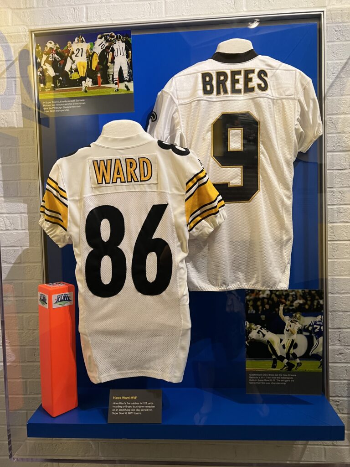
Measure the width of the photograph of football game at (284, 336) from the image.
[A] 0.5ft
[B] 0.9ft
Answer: [B] 0.9ft
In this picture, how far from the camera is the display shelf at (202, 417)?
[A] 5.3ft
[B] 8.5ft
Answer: [A] 5.3ft
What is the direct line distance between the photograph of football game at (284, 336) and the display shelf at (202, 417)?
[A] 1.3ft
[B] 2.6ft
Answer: [A] 1.3ft
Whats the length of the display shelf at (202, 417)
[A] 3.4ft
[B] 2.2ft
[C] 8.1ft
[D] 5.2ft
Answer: [A] 3.4ft
